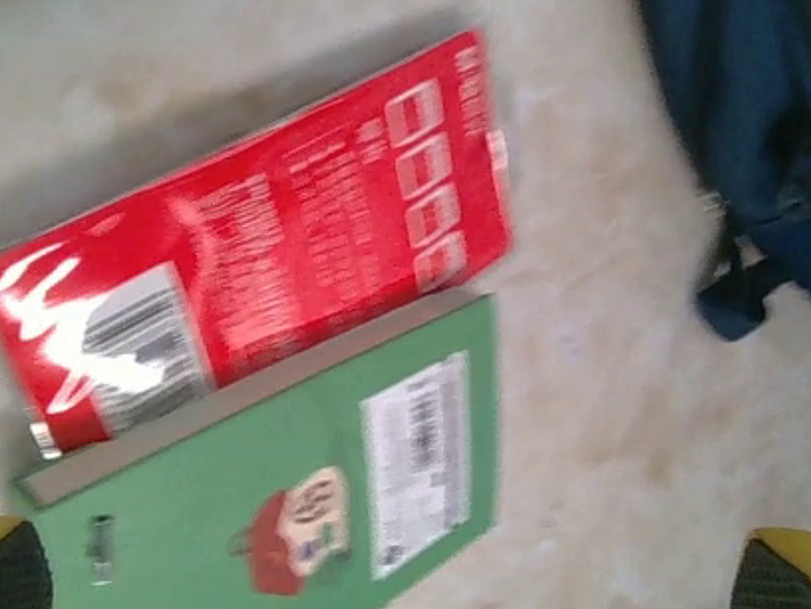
Panning which way, left or right, would be a mistake if you want the glossy red packet near (257, 251) centred in the shot? Answer: Right
Pushing it away from the image centre, which direction does the glossy red packet near (257, 251) go: right or left? Answer: Left
